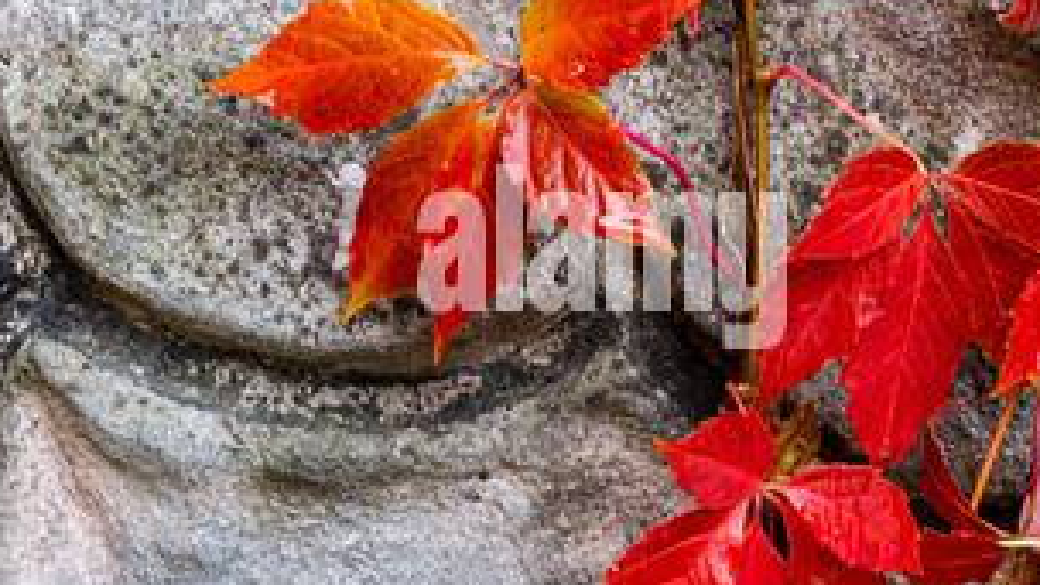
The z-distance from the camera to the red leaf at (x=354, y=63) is 825mm.
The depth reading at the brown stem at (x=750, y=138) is 912mm.
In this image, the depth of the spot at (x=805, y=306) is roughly 845mm.
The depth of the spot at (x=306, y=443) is 907mm.
